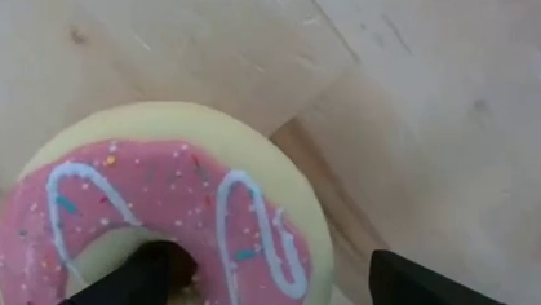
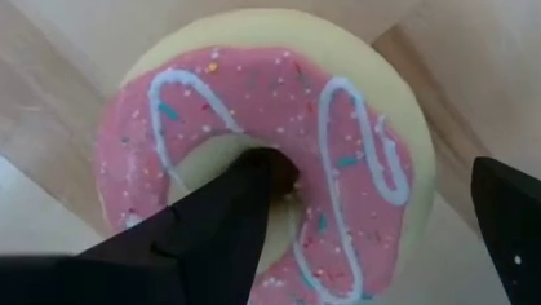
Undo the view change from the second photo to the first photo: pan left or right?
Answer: left
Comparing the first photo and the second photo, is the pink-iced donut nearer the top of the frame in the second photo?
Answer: yes
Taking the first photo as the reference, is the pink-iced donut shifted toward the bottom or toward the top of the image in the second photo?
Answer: toward the top
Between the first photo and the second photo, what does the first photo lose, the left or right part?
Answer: left
